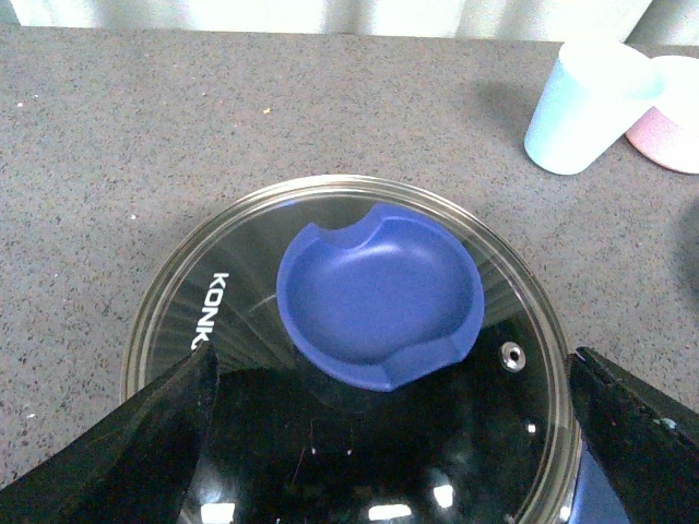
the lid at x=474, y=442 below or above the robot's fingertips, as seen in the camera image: Below.
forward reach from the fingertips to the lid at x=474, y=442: 0.022 meters.
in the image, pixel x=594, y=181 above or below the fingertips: Above.
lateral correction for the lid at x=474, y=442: Right.
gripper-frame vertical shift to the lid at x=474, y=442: 0.058 meters down.
